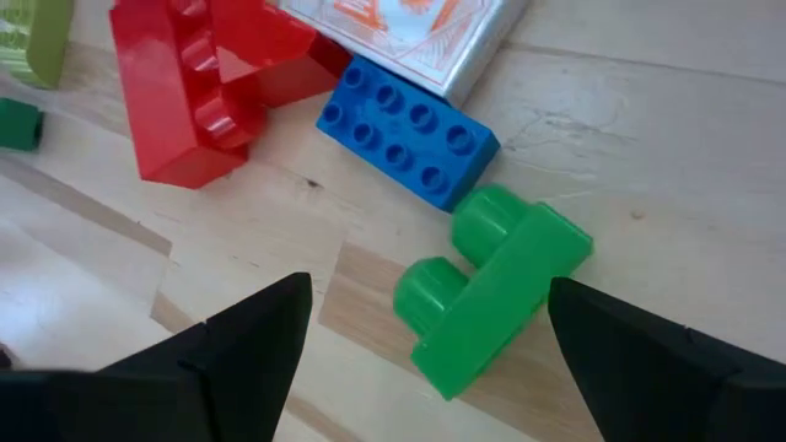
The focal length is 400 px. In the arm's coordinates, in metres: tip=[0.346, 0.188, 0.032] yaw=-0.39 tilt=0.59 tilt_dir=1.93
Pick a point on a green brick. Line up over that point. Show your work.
Green brick: at (494, 297)
Going straight down, the gripper lands at: (455, 284)
Gap right in the picture ≈ 0.013 m
Gap up in the picture ≈ -0.003 m
Picture right, in the arm's axes = (cos(yaw), sin(yaw)) = (cos(-0.39), sin(-0.39)) = (0.925, -0.380)
Picture up, in the arm's axes = (-sin(yaw), cos(yaw)) = (0.380, 0.925)
Move = gap right * picture right + gap up * picture up = 0.013 * (0.925, -0.380) + (-0.003) * (0.380, 0.925) = (0.011, -0.008) m
Goal = tip + move = (0.346, 0.188) + (0.011, -0.008) = (0.357, 0.180) m
Length of the move = sqrt(0.011^2 + (-0.008)^2) = 0.014 m
Lined up before the move (within 0.02 m)? 0.014 < 0.02, so yes
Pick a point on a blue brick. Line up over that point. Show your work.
Blue brick: at (409, 131)
Going straight down, the gripper lands at: (455, 284)
Gap right in the picture ≈ -0.018 m
Gap up in the picture ≈ 0.053 m
Picture right, in the arm's axes = (cos(yaw), sin(yaw)) = (cos(-0.39), sin(-0.39)) = (0.925, -0.380)
Picture up, in the arm's axes = (-sin(yaw), cos(yaw)) = (0.380, 0.925)
Move = gap right * picture right + gap up * picture up = -0.018 * (0.925, -0.380) + 0.053 * (0.380, 0.925) = (0.003, 0.056) m
Goal = tip + move = (0.346, 0.188) + (0.003, 0.056) = (0.349, 0.244) m
Length of the move = sqrt(0.003^2 + 0.056^2) = 0.056 m
Lined up before the move (within 0.02 m)? 0.056 >= 0.02, so no
